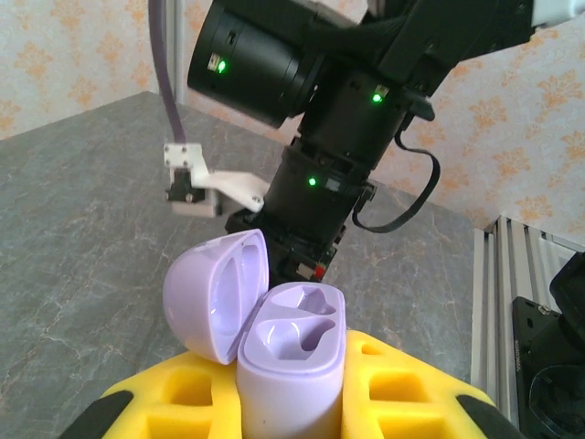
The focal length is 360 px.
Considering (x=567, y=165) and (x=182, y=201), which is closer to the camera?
(x=182, y=201)

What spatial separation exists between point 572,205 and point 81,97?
0.86 meters

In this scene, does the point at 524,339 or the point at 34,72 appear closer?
the point at 524,339

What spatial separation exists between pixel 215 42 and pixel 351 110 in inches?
3.13

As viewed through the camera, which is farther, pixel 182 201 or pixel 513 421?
pixel 513 421

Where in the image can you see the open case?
(292,358)

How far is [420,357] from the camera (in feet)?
1.25

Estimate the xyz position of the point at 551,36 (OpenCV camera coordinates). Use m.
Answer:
(0.365, -0.255, 0.494)

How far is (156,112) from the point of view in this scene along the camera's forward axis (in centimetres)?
69.7

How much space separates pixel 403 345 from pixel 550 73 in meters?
0.45

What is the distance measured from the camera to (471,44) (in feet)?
0.52

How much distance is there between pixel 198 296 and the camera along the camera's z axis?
2.47 inches

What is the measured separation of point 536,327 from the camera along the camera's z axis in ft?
1.44

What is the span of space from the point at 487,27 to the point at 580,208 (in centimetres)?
57.6

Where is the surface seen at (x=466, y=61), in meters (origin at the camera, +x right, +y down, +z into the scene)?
(0.276, -0.245, 0.551)

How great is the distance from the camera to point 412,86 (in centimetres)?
17.9

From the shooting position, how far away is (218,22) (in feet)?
0.58

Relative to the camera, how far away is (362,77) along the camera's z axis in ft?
0.63
